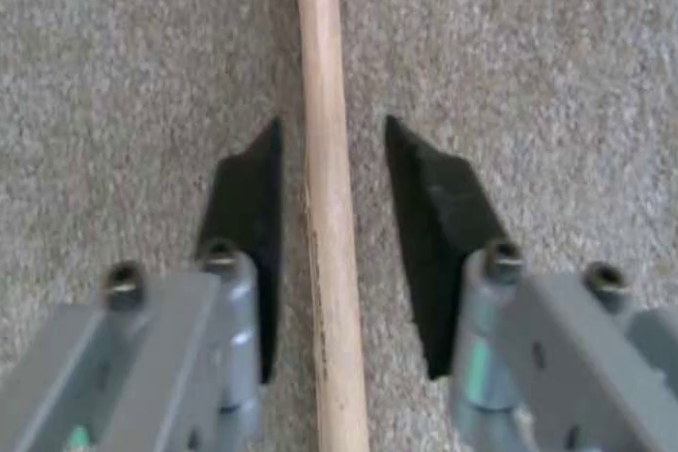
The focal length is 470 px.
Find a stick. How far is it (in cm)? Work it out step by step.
Pixel: (323, 148)
Endpoints: (305, 138), (346, 135)
Size in pixels = sqrt((346 - 305)**2 + (138 - 135)**2) = 41 px
Physical size ~ 1.3 cm
Depth = focal length * physical size / size in pixels = 470 * 1.3 / 41 = 14.9 cm
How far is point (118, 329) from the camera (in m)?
0.077
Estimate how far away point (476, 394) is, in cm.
8.5
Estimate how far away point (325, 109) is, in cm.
14.4
